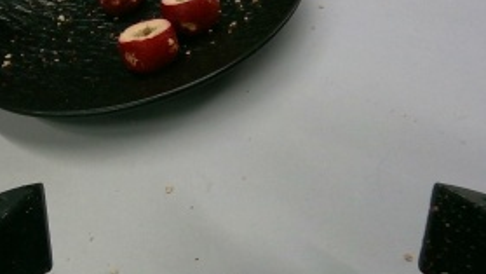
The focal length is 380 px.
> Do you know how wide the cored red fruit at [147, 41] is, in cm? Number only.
2.8
